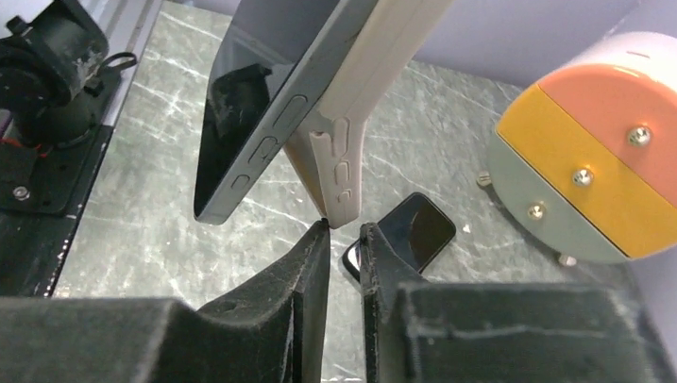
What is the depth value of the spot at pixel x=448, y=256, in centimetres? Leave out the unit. 50.1
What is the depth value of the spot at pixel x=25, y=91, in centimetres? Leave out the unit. 34.3
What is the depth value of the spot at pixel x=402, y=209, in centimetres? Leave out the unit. 50.4
